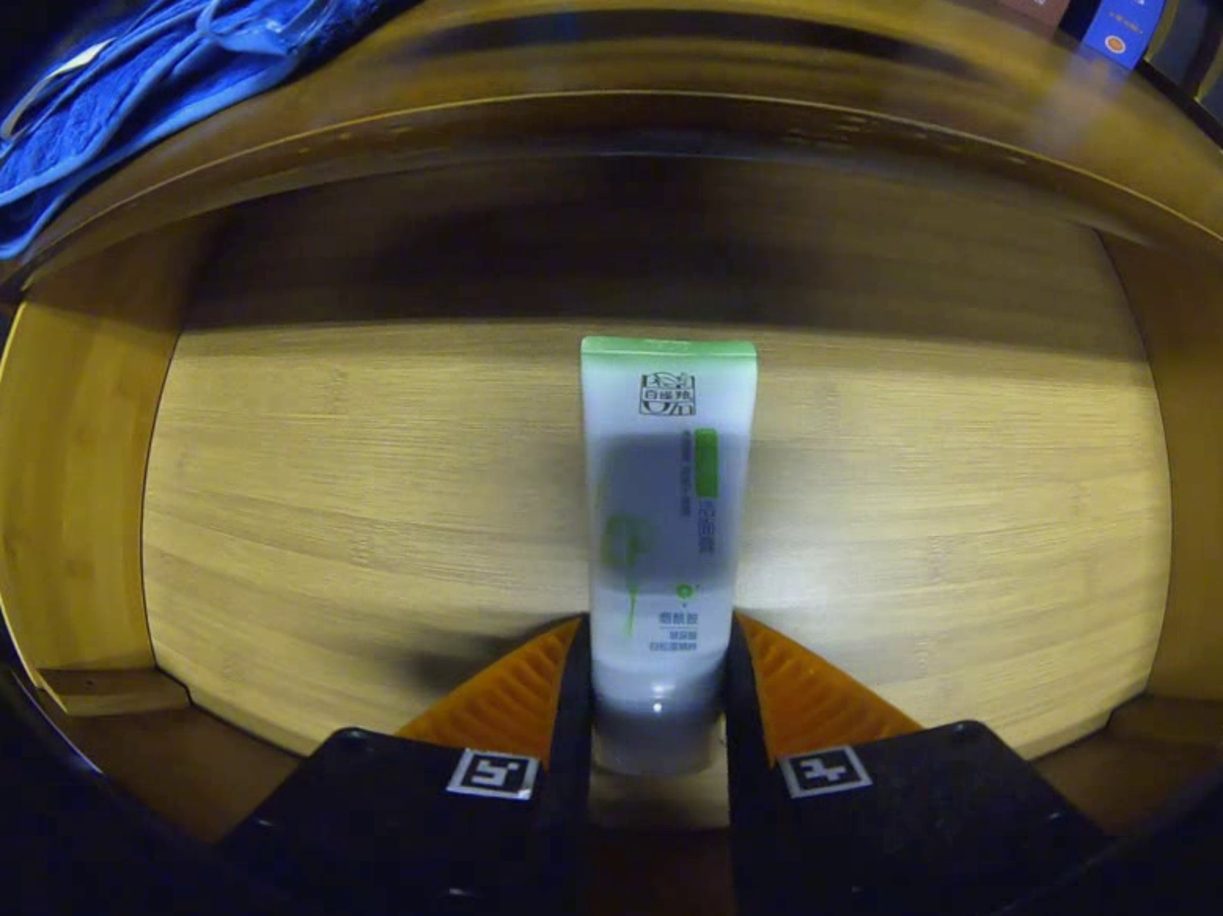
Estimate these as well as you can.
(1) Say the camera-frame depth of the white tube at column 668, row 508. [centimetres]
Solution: About 11.1 cm.
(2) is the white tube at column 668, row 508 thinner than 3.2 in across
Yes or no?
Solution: Yes.
